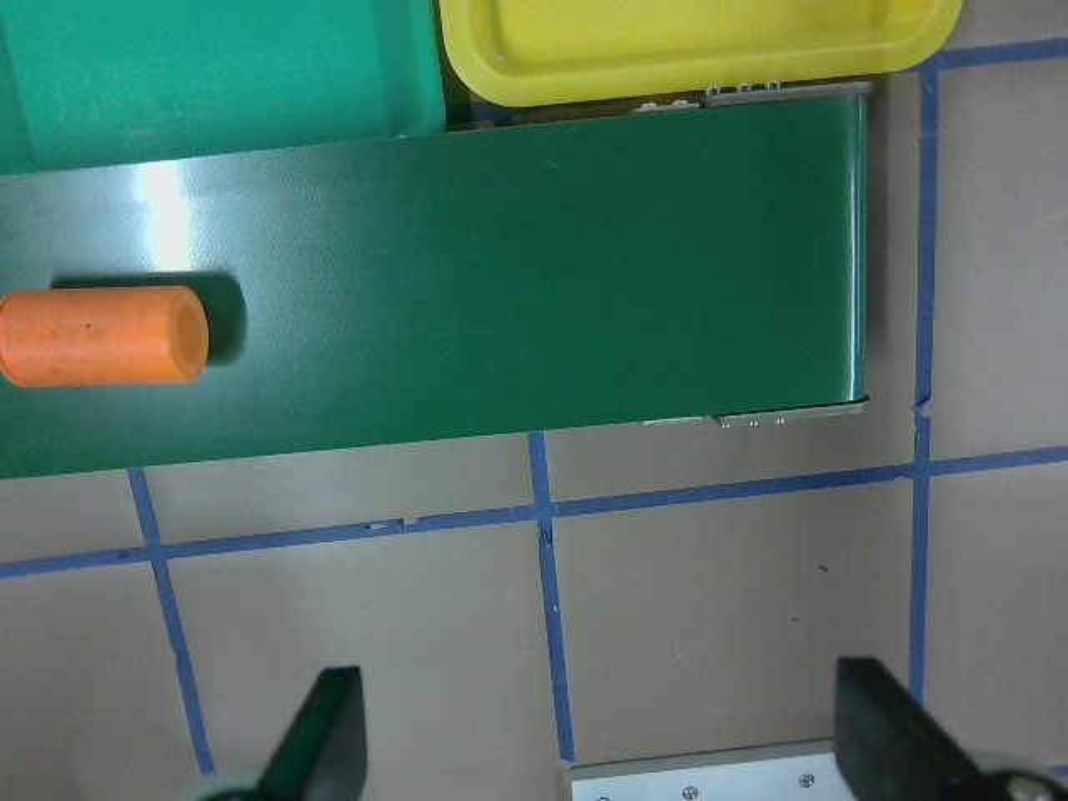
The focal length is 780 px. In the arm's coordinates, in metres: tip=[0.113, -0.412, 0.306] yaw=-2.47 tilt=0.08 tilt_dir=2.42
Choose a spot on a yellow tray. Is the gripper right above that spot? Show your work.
Yellow tray: at (521, 50)
Spot straight below the gripper: (554, 424)
Offset right in the picture ~ -0.012 m
Offset up in the picture ~ 0.194 m
Picture right, in the arm's axes = (cos(yaw), sin(yaw)) = (cos(-2.47), sin(-2.47)) = (-0.783, -0.622)
Picture up, in the arm's axes = (-sin(yaw), cos(yaw)) = (0.622, -0.783)
Move = offset right * picture right + offset up * picture up = -0.012 * (-0.783, -0.622) + 0.194 * (0.622, -0.783) = (0.130, -0.144) m
Goal = tip + move = (0.113, -0.412) + (0.130, -0.144) = (0.243, -0.556) m
Distance to move = sqrt(0.130**2 + (-0.144)**2) = 0.194 m
Lined up (within 0.02 m)? 0.194 >= 0.02, so no
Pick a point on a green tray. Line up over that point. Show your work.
Green tray: at (643, 266)
Spot straight below the gripper: (554, 424)
Offset right in the picture ~ 0.045 m
Offset up in the picture ~ 0.079 m
Picture right, in the arm's axes = (cos(yaw), sin(yaw)) = (cos(-2.47), sin(-2.47)) = (-0.783, -0.622)
Picture up, in the arm's axes = (-sin(yaw), cos(yaw)) = (0.622, -0.783)
Move = offset right * picture right + offset up * picture up = 0.045 * (-0.783, -0.622) + 0.079 * (0.622, -0.783) = (0.014, -0.090) m
Goal = tip + move = (0.113, -0.412) + (0.014, -0.090) = (0.127, -0.502) m
Distance to move = sqrt(0.014**2 + (-0.090)**2) = 0.091 m
Lined up to begin with (within 0.02 m)? 0.091 >= 0.02, so no
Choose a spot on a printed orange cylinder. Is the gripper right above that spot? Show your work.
Printed orange cylinder: at (109, 334)
Spot straight below the gripper: (554, 424)
Offset right in the picture ~ -0.202 m
Offset up in the picture ~ 0.056 m
Picture right, in the arm's axes = (cos(yaw), sin(yaw)) = (cos(-2.47), sin(-2.47)) = (-0.783, -0.622)
Picture up, in the arm's axes = (-sin(yaw), cos(yaw)) = (0.622, -0.783)
Move = offset right * picture right + offset up * picture up = -0.202 * (-0.783, -0.622) + 0.056 * (0.622, -0.783) = (0.193, 0.082) m
Goal = tip + move = (0.113, -0.412) + (0.193, 0.082) = (0.306, -0.330) m
Distance to move = sqrt(0.193**2 + 0.082**2) = 0.210 m
Lined up (within 0.02 m)? 0.210 >= 0.02, so no
